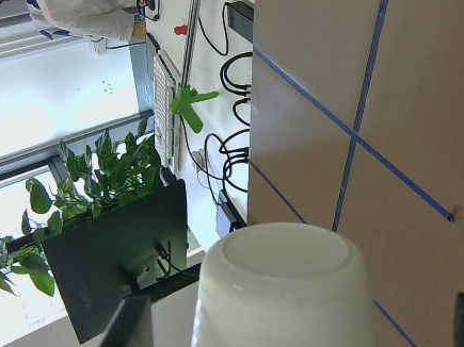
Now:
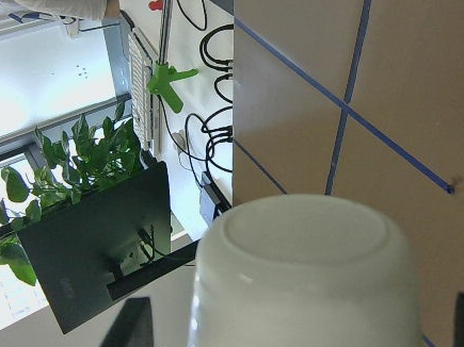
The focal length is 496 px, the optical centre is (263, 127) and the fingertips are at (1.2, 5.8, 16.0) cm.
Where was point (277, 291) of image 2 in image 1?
[258, 300]
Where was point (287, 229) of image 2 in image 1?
[270, 250]
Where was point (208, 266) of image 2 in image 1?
[208, 277]
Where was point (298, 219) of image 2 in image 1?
[280, 242]
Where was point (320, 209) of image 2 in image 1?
[299, 235]
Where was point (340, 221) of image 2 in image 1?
[314, 245]
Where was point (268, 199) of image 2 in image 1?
[261, 225]
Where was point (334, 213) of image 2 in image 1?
[309, 238]
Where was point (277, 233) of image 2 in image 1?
[262, 253]
